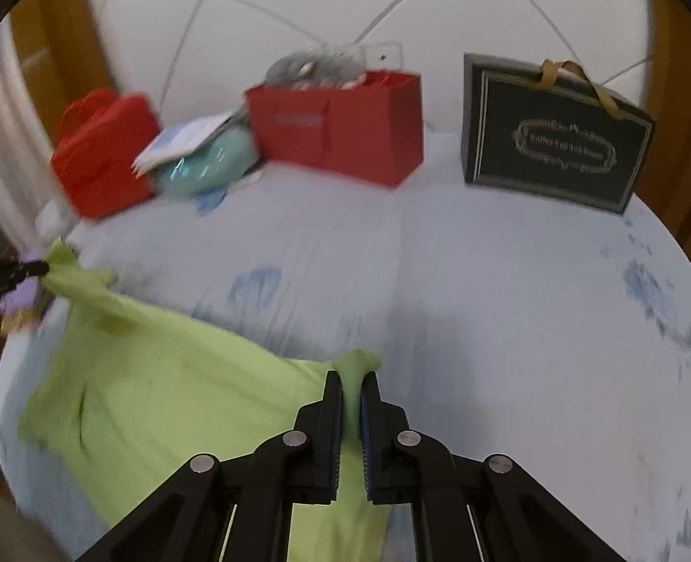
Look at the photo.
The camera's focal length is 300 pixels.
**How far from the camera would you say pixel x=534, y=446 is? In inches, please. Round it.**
7 inches.

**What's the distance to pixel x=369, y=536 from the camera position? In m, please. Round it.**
0.14 metres.

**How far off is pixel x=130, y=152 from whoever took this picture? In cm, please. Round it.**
42 centimetres.

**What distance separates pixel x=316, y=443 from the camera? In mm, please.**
73 millimetres.

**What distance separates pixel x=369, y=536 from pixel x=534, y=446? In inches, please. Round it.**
5 inches.

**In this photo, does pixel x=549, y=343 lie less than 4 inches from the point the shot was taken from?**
No.

